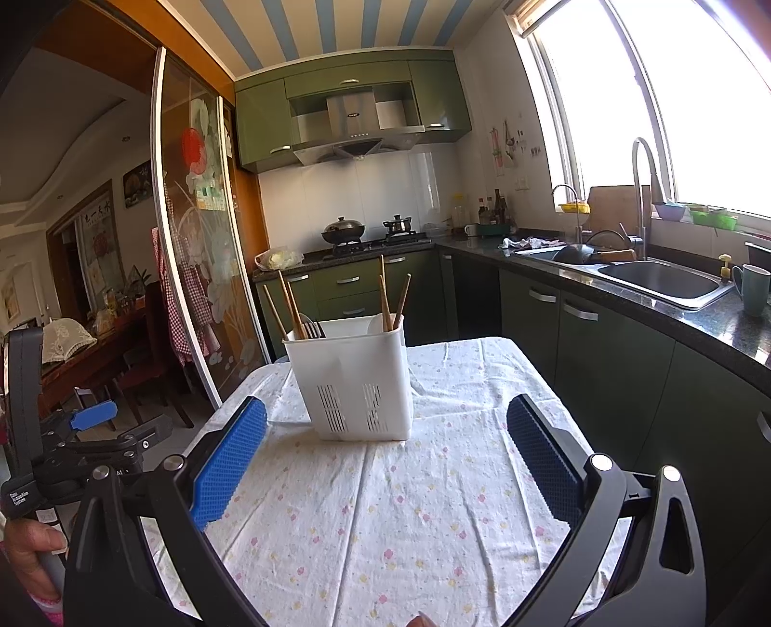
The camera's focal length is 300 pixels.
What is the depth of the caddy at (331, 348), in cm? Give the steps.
Real span: about 14.4 cm
Edges: (285, 349), (405, 348)
Apparent span = sqrt((405 - 285)^2 + (349 - 348)^2) = 120 px
Distance from the camera = focal length * real span / apparent span = 300 * 14.4 / 120 = 36.0 cm
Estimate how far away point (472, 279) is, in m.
1.441
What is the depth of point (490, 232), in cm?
188.6
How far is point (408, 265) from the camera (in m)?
2.004
